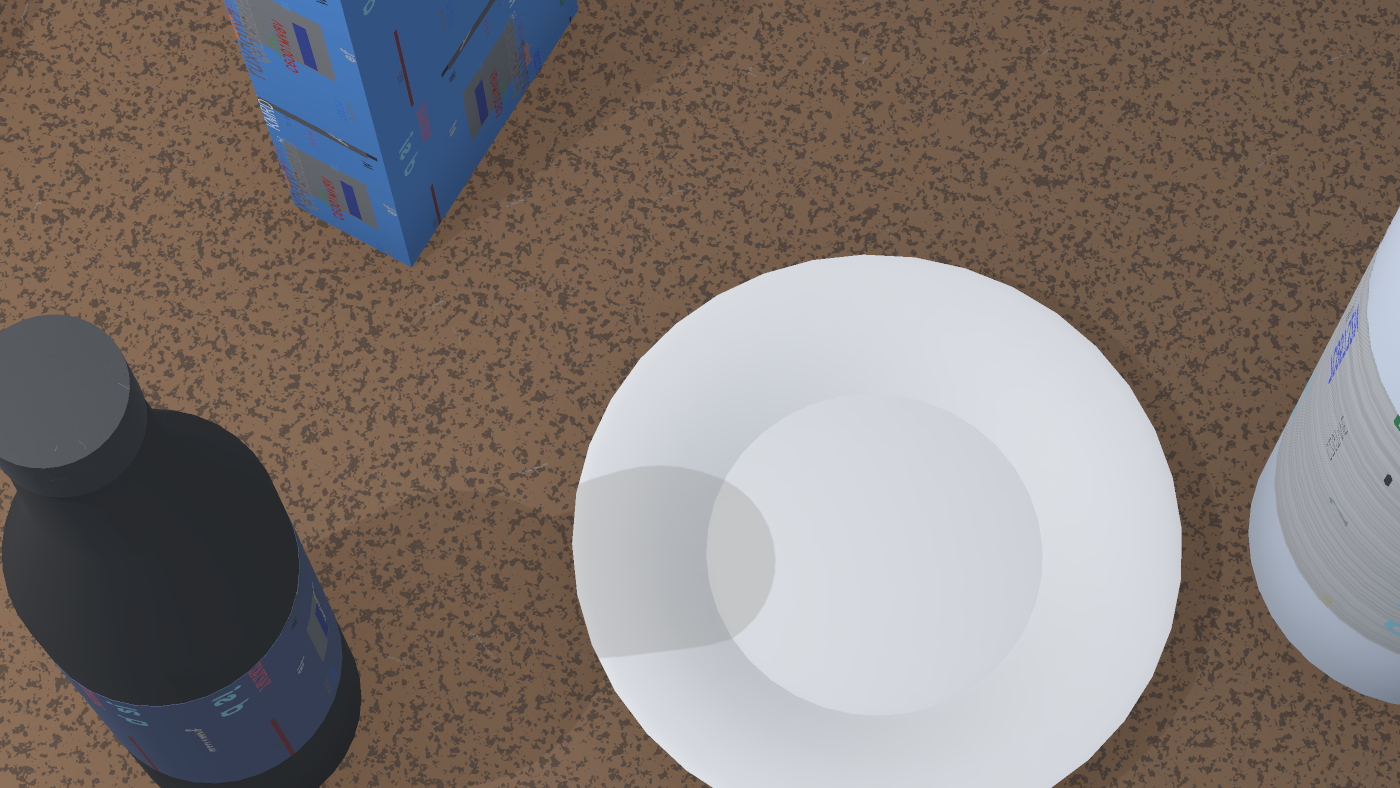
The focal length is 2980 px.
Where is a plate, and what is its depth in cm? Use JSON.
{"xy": [877, 535], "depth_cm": 77.0}
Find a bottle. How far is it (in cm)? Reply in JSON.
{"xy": [165, 573], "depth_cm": 59.8}
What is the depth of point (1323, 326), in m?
0.793
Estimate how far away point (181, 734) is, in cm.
66.6
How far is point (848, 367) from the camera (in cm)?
78.2
